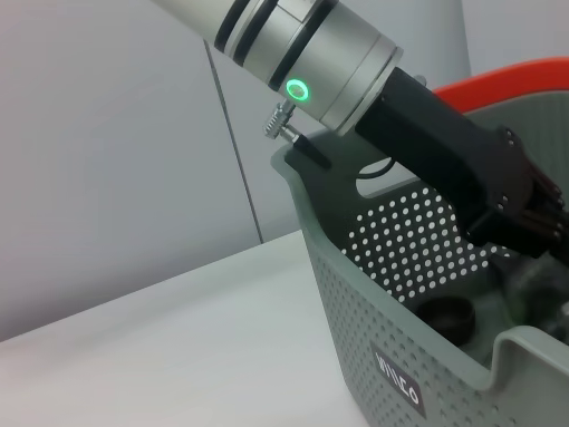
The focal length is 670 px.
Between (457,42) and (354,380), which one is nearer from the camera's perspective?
(354,380)

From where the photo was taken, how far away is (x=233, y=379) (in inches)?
22.44

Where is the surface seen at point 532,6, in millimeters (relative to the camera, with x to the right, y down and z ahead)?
(250, -210, 672)

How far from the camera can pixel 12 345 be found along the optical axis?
726 mm

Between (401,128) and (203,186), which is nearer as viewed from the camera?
(401,128)

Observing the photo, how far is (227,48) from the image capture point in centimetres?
36.1

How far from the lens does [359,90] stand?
363 mm

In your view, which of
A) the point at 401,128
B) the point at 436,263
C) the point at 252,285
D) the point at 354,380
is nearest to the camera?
the point at 401,128

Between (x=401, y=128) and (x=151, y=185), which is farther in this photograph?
(x=151, y=185)

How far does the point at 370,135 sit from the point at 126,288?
495mm

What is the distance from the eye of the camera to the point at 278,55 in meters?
0.357

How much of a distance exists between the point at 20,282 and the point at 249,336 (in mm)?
292

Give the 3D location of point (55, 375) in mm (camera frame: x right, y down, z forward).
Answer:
(-213, 151, 650)

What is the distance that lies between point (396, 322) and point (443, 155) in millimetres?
112

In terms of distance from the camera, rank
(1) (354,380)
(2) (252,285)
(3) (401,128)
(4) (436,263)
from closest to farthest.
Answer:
(3) (401,128)
(1) (354,380)
(4) (436,263)
(2) (252,285)

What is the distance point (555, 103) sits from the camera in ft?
1.702

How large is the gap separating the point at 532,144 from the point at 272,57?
0.898 ft

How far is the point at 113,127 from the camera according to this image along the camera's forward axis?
73.3 centimetres

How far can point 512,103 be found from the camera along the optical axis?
0.525 meters

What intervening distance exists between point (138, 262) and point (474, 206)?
0.493 m

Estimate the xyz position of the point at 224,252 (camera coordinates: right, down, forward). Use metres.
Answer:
(-0.072, 0.047, 0.821)

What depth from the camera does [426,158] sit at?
383 millimetres

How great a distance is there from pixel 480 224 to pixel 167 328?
0.381 m
